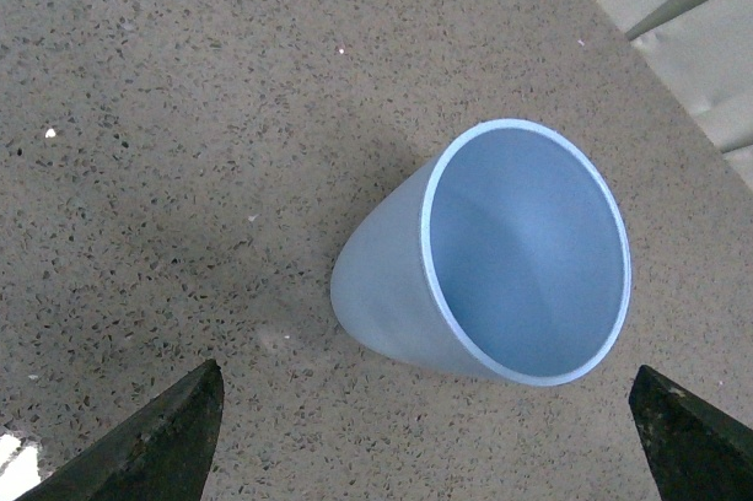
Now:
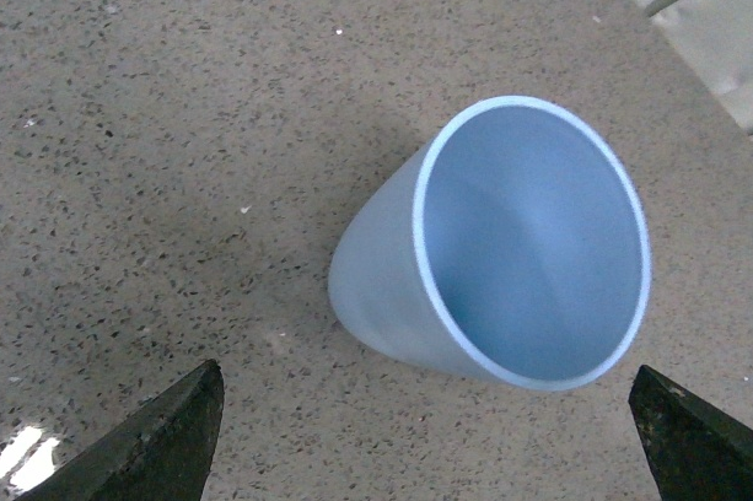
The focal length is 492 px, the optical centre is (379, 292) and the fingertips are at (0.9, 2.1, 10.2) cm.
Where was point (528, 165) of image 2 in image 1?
[521, 181]
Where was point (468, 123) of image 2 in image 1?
[468, 144]
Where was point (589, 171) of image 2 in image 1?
[576, 187]
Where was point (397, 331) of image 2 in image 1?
[401, 331]
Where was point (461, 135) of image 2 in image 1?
[461, 155]
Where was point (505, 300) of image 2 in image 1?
[500, 304]
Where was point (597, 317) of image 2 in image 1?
[583, 321]
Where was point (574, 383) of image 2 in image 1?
[563, 380]
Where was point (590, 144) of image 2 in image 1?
[577, 162]
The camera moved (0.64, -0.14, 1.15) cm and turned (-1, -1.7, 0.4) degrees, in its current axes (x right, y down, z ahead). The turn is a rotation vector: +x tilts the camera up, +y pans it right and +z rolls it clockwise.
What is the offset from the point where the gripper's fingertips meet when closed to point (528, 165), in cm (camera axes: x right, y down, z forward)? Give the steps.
In image 1: (521, 181)
Lens distortion: small
With the camera's turn undone = (521, 181) rotated by (1, 1.7, -0.4) degrees = (537, 170)
Shift in x = 537 - 528 = 9 px, too small to triangulate
Depth ≈ 15.4 cm
Right of the camera = (x - centre x) × depth / focal length = (528 - 379) × 15.4 / 492 = 4.7 cm
Down from the camera = (y - centre y) × depth / focal length = (165 - 292) × 15.4 / 492 = -4.0 cm
Offset = (right, down, depth) - fingertips = (4.7, -4.0, 15.4) - (0.9, 2.1, 10.2) = (3.8, -6.1, 5.2) cm
Between the fingers? no
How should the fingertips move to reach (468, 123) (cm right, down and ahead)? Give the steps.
In image 1: (468, 144)
Lens distortion: small
With the camera's turn undone = (468, 144) rotated by (1, 1.7, -0.4) degrees = (483, 133)
Shift in x = 483 - 468 = 15 px
Pixels from centre = 483 - 379 = 104 px
Depth = (focal length × move right - pixels from centre × move ahead) / shift = (492 × 0.64 - 104 × 1.15) / 15 = (314.88 - 119.6) / 15 = 195.28 / 15 = 13.0 cm
Right of the camera = (x - centre x) × depth / focal length = (468 - 379) × 13.0 / 492 = 2.4 cm
Down from the camera = (y - centre y) × depth / focal length = (123 - 292) × 13.0 / 492 = -4.5 cm
Offset = (right, down, depth) - fingertips = (2.4, -4.5, 13.0) - (0.9, 2.1, 10.2) = (1.5, -6.6, 2.8) cm
Between the fingers? no
